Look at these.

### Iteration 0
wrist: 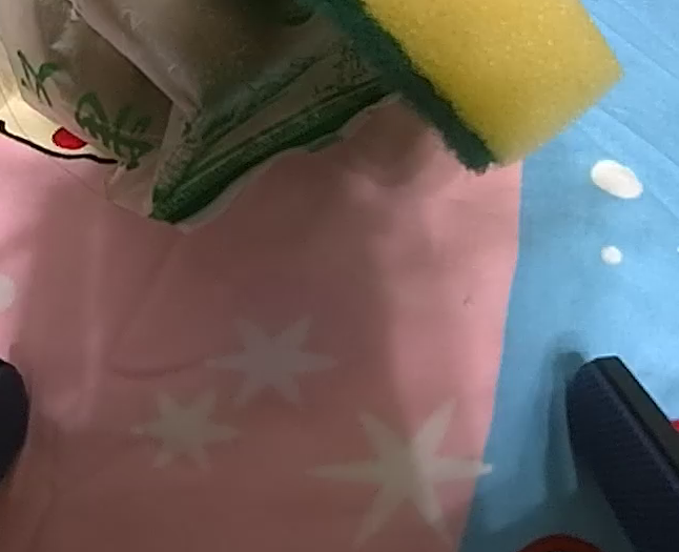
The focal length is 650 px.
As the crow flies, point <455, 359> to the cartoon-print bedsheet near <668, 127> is 8.8 cm.
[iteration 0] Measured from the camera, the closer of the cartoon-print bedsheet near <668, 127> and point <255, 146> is point <255, 146>.

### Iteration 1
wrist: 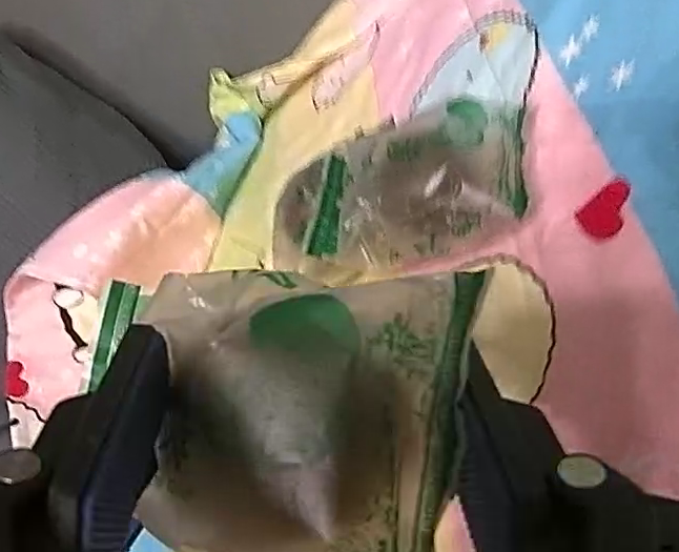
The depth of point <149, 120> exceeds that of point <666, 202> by 40.7 cm.
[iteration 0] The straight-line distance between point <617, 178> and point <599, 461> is 6.9 cm.
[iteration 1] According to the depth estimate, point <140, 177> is 55.4 cm from the camera.
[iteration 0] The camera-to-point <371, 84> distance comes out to 11.4 cm.
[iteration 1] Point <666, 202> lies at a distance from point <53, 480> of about 22.9 cm.
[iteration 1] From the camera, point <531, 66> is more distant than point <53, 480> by 23.8 cm.
